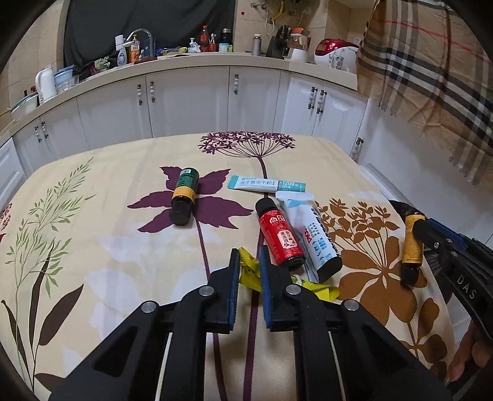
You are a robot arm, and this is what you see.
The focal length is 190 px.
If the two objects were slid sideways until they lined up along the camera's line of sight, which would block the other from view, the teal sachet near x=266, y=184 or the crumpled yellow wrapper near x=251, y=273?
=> The crumpled yellow wrapper.
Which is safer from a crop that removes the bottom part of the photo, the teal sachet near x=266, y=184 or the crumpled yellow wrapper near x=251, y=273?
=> The teal sachet.
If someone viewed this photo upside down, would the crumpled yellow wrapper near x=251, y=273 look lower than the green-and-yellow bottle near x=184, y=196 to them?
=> No.
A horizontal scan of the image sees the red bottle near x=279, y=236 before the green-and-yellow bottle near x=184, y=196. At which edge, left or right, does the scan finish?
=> Left.
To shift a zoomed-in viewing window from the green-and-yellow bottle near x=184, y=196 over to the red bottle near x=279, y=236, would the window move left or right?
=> Right.
